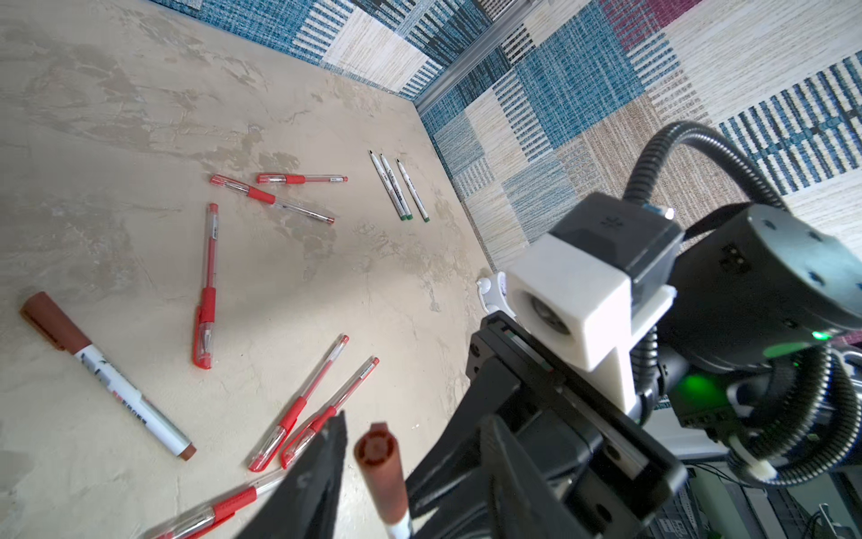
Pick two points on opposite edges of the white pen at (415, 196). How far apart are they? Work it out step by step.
Actual size ≈ 14.0 cm
Endpoints: (396, 158), (427, 221)
Size in the image = √((427 - 396)² + (221 - 158)²) = 70 px
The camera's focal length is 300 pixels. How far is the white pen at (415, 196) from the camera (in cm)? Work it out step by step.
Depth = focal length × actual size / size in the image = 300 × 14.0 / 70 = 60.0 cm
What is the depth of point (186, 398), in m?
0.237
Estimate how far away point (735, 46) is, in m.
0.508
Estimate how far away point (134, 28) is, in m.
0.321
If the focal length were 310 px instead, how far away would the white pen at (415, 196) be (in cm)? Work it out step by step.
Depth = focal length × actual size / size in the image = 310 × 14.0 / 70 = 62.0 cm
